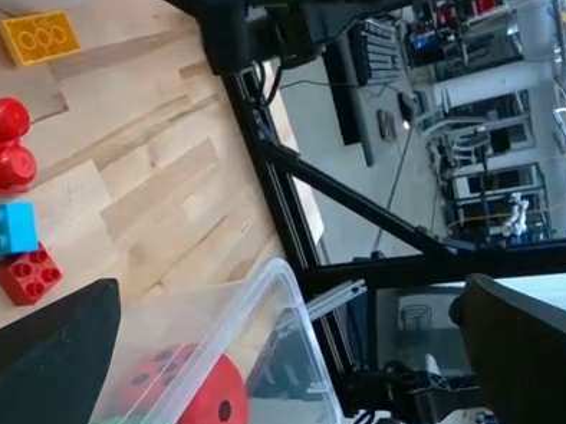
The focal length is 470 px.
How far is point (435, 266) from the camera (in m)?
0.628
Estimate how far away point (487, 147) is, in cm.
483.2
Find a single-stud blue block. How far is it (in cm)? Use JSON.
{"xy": [9, 229], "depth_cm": 29.1}
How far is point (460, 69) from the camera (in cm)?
481.5
